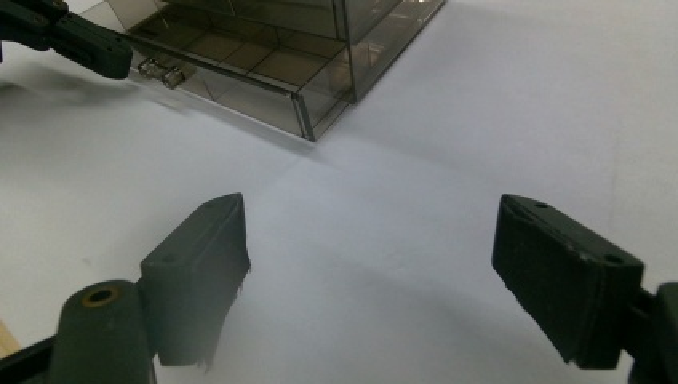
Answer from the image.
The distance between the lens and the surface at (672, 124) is 16.1 cm.
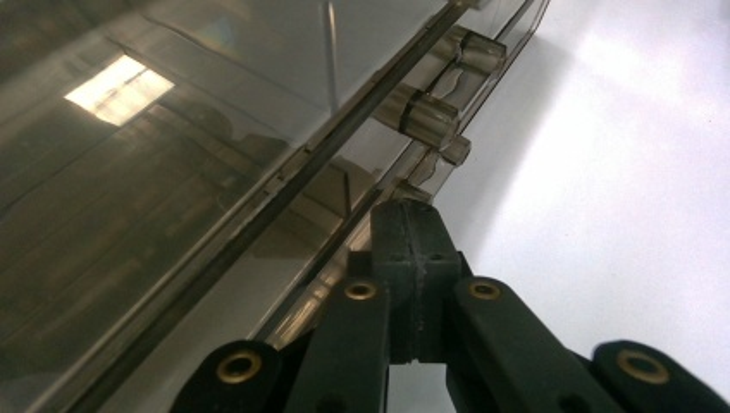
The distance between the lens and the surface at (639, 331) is 11.4 cm.
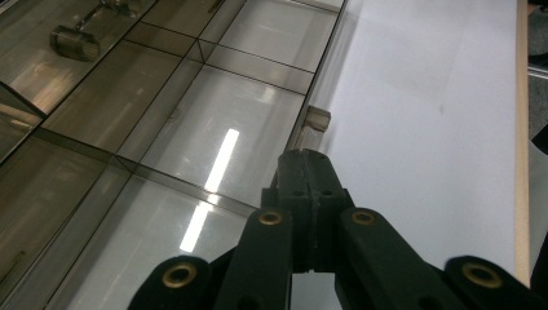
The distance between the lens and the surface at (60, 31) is 9.3 cm.
